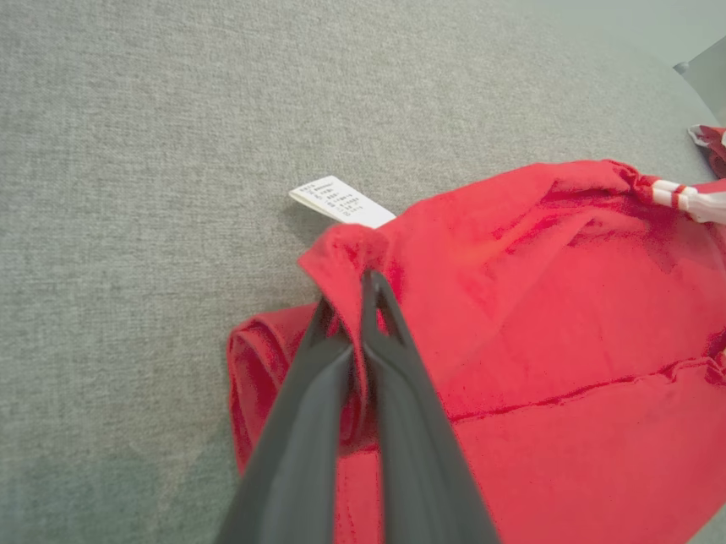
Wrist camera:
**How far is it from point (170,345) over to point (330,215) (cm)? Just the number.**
6.6

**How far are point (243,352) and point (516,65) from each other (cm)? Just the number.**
24.7

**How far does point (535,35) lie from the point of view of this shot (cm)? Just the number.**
29.1

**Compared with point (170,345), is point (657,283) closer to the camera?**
Nope.

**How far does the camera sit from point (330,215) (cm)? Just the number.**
14.5

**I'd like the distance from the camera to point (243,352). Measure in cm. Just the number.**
12.2

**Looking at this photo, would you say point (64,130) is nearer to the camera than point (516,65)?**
Yep.

